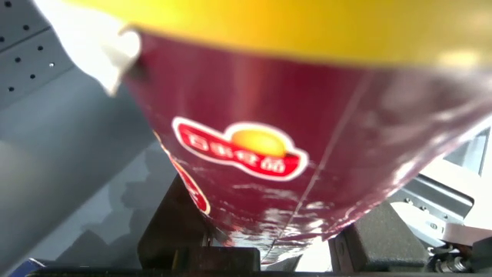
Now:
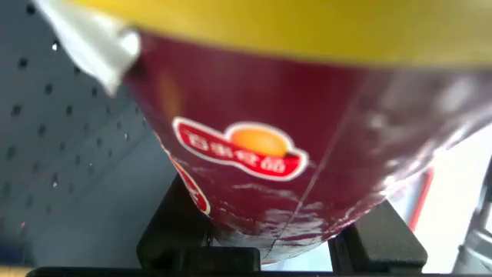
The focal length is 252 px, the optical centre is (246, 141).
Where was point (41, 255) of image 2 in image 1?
[5, 121]
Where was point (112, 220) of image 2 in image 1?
[70, 102]
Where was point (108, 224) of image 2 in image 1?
[66, 104]
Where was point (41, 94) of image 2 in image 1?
out of view
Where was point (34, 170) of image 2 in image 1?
[0, 42]
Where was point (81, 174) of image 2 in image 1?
[44, 63]
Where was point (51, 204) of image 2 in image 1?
[14, 82]
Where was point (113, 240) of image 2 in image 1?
[70, 116]
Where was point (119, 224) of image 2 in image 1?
[76, 105]
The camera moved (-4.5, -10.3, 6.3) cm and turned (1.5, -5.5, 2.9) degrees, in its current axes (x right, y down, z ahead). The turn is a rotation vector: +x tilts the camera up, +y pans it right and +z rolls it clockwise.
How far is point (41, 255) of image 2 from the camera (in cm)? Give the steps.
In image 1: (5, 121)
Lens distortion: small
Corrected for the turn = (5, 121) rotated by (-1.5, 5.5, -2.9) degrees = (47, 140)
Parallax in y = 140 − 255 = -115 px
Pixels from centre = 140 − 141 = -1 px
Depth = (focal length × move down − pixels from centre × move ahead) ÷ parallax = (252 × (-10.3) − (-1) × 6.3) ÷ (-115) = (-2595.6 − (-6.3)) ÷ (-115) = -2589.3 ÷ (-115) = 22.5 cm
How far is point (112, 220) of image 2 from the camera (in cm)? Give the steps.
In image 1: (70, 102)
Lens distortion: small
Corrected for the turn = (70, 102) rotated by (-1.5, 5.5, -2.9) degrees = (103, 119)
Parallax in y = 119 − 220 = -101 px
Pixels from centre = 119 − 141 = -22 px
Depth = (focal length × move down − pixels from centre × move ahead) ÷ parallax = (252 × (-10.3) − (-22) × 6.3) ÷ (-101) = (-2595.6 − (-138.6)) ÷ (-101) = -2457 ÷ (-101) = 24.3 cm
